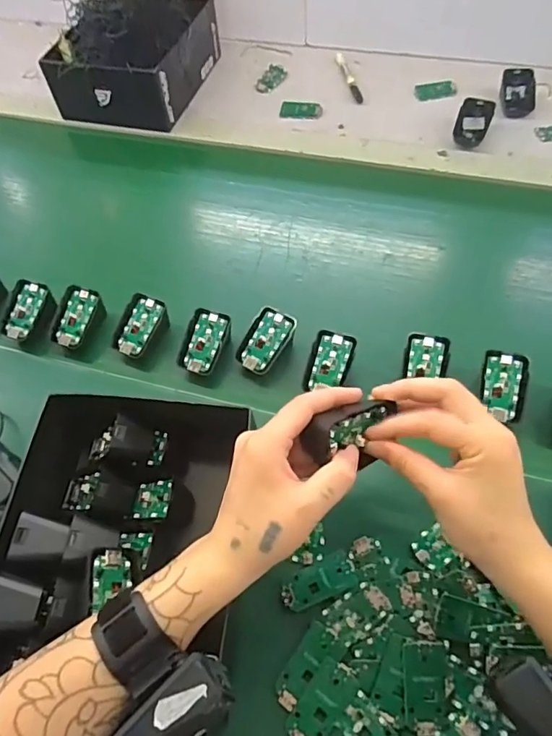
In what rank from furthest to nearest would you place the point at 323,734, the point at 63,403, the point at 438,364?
1. the point at 438,364
2. the point at 63,403
3. the point at 323,734

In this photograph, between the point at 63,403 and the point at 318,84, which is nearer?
the point at 63,403

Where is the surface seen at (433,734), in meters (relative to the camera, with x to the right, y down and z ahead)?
(0.116, 0.271, 0.375)

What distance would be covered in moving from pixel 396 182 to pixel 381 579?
0.502 m

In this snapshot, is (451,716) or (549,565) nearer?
(549,565)

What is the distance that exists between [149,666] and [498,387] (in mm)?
379

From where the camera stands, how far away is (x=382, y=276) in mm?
602

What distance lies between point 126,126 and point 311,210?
339 millimetres

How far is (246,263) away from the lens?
0.624 m

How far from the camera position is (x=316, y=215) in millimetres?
662

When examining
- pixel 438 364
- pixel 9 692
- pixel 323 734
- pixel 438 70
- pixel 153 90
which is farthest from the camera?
pixel 438 70

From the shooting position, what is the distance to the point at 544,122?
0.726 metres

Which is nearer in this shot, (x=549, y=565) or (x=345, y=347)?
(x=549, y=565)

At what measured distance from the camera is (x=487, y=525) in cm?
30.7

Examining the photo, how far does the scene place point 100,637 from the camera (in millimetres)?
299

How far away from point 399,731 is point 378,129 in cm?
72.2

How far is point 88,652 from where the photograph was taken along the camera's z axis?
0.971 feet

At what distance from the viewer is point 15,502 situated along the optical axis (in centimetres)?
40.0

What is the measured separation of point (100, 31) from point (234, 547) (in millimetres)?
720

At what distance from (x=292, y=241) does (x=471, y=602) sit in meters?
0.441

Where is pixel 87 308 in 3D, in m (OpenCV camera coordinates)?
(-0.211, -0.067, 0.566)

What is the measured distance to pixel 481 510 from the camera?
308 millimetres

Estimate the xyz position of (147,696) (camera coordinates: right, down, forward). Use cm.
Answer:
(-7.3, 18.7, 28.8)
